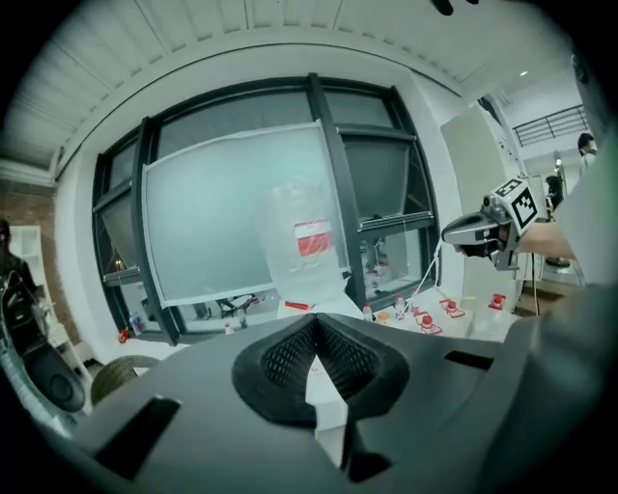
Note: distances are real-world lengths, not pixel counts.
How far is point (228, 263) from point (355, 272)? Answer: 93.9 centimeters.
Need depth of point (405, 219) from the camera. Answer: 109.6 centimeters.
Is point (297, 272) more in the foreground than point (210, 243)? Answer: Yes.
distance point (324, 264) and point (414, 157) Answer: 152.6 centimeters.
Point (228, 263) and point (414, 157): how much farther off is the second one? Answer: 16.2 centimeters.
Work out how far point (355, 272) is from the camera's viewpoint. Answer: 103.6 centimeters.
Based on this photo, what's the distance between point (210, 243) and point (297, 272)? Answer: 84.6 centimeters.
